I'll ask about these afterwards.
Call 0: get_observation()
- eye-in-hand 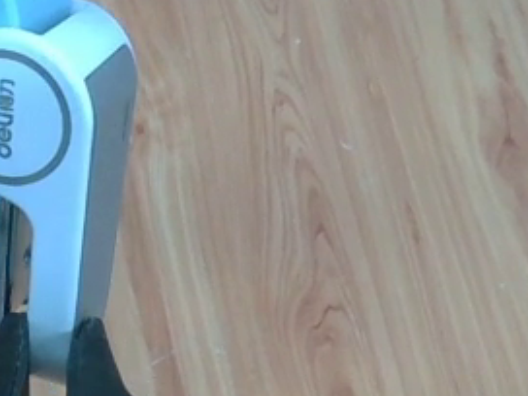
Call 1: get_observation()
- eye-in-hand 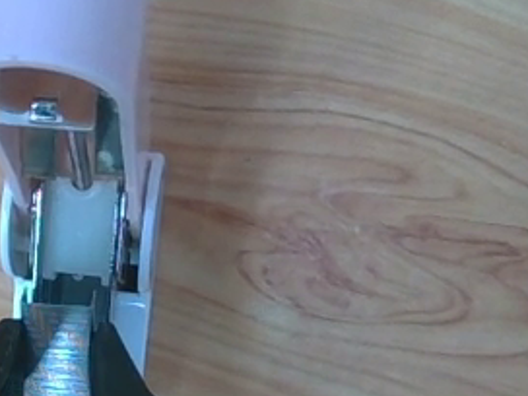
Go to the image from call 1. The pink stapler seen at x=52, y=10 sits 9.6 centimetres from the camera.
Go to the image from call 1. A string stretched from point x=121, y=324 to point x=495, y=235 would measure 7.5 centimetres.
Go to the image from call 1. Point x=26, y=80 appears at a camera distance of 10.3 centimetres.
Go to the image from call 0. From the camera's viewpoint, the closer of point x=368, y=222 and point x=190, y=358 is point x=190, y=358.
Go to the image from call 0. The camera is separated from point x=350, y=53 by 50.3 centimetres.
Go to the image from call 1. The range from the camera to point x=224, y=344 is 17.4 centimetres.
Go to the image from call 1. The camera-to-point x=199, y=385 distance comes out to 17.5 centimetres.
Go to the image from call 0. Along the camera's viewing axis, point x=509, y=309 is 50.9 centimetres out.
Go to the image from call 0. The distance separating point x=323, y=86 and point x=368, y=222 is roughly 7.9 centimetres.
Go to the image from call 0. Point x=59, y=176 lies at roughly 12.2 centimetres from the camera.
